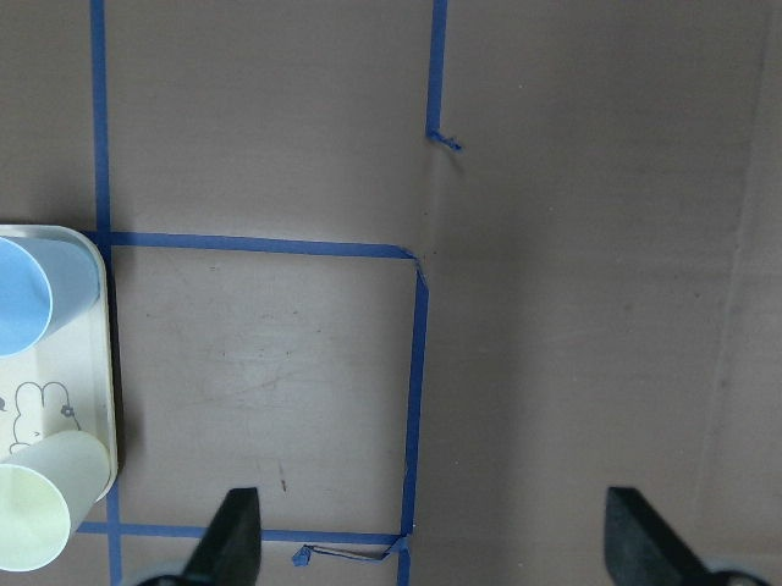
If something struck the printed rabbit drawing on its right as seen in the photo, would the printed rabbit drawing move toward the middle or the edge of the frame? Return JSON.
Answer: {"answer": "the edge"}
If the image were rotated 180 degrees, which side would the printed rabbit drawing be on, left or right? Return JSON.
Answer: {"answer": "right"}
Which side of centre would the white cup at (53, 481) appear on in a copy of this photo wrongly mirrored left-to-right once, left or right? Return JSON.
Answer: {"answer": "right"}
